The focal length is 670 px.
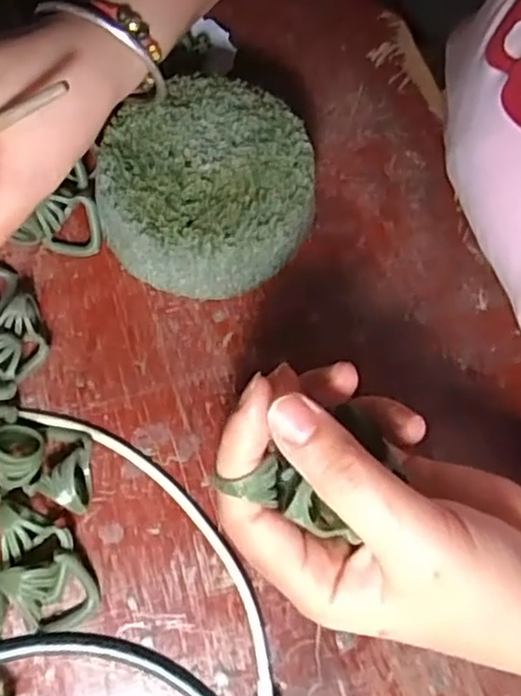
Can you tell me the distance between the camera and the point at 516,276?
0.270m

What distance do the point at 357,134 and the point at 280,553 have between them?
0.754 ft

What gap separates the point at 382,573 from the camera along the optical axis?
23.3 centimetres

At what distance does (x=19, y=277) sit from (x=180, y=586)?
0.160m

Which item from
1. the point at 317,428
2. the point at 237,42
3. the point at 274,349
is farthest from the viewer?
the point at 237,42

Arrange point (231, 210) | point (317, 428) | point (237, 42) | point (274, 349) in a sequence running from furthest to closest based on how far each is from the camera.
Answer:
point (237, 42) → point (274, 349) → point (231, 210) → point (317, 428)

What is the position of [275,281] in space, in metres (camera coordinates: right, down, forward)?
(0.007, -0.034, 0.336)

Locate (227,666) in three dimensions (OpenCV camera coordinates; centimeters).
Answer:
(-1.5, 12.5, 29.5)

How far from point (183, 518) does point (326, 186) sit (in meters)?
0.179

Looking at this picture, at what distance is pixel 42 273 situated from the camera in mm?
326

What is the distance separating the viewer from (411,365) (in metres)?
0.340

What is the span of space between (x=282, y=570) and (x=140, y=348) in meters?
0.124

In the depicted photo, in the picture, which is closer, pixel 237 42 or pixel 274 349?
pixel 274 349

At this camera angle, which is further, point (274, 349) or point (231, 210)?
point (274, 349)

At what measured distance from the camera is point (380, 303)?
341 mm

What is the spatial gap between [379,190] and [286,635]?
0.214 metres

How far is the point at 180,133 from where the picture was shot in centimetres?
30.4

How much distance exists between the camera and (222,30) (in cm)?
37.1

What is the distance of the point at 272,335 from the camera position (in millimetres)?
334

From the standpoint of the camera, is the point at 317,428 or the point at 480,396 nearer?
the point at 317,428

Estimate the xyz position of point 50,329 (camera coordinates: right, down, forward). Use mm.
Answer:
(-102, -9, 318)

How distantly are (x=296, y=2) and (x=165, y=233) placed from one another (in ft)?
0.647

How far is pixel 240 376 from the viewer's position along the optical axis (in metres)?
0.326
